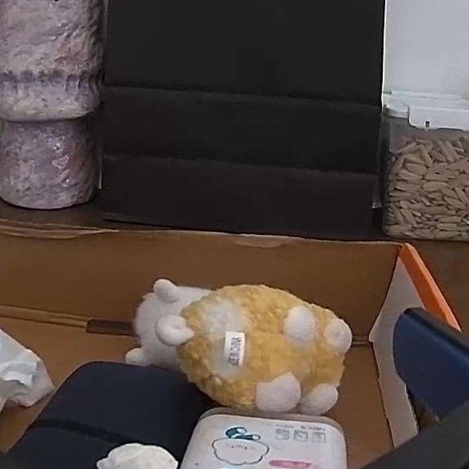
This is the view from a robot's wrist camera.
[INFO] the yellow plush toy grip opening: 0.052 m
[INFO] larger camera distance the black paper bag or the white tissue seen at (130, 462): the black paper bag
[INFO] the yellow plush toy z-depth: 0.233 m
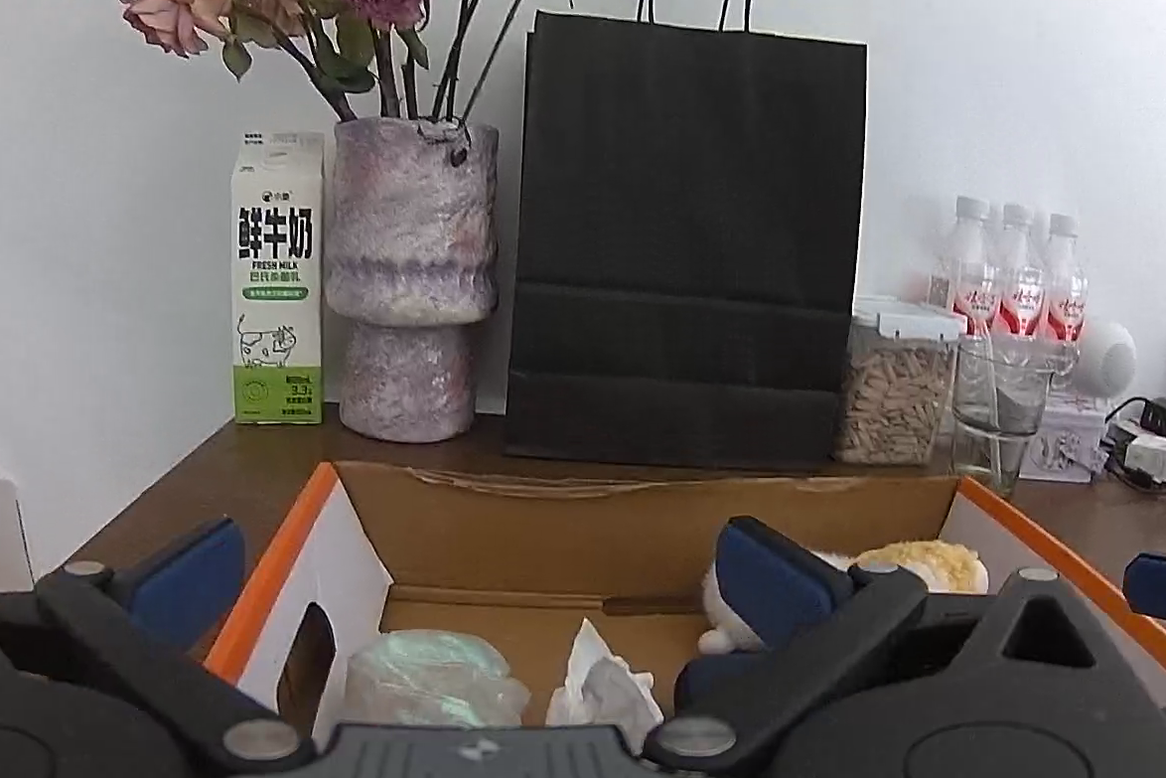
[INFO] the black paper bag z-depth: 0.508 m
